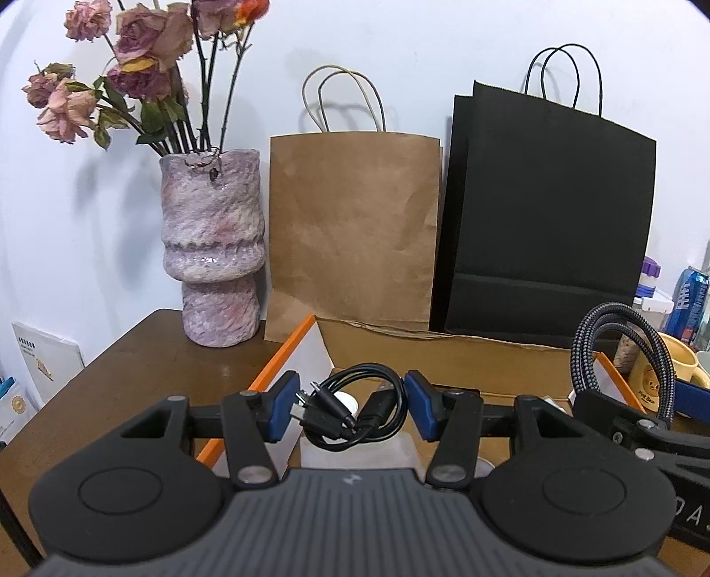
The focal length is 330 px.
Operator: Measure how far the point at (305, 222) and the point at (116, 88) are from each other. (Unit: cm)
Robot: I'd say 26.6 cm.
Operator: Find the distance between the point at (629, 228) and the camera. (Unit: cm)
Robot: Roughly 27.9 cm from the viewpoint.
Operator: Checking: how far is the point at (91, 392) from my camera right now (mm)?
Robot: The depth is 282 mm.
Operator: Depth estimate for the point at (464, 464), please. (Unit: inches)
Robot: It's 2.5 in away.
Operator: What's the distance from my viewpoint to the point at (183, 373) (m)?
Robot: The camera is 0.343 m from the point at (183, 373).
